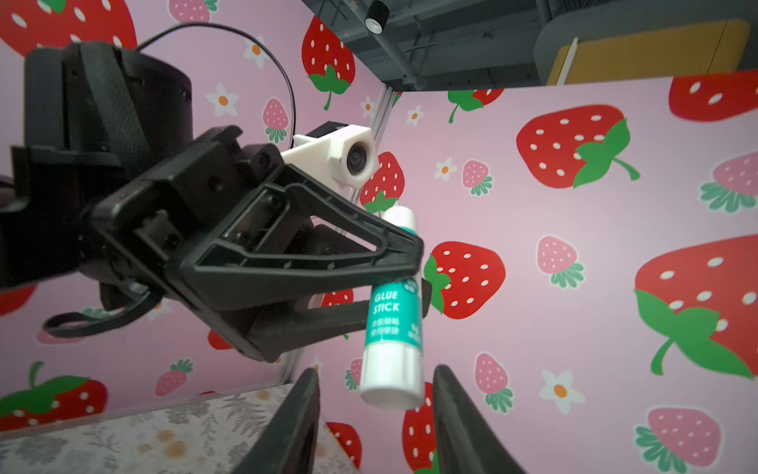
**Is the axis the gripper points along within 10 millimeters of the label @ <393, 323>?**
No

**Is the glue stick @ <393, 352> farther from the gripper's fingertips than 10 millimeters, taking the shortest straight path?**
Yes

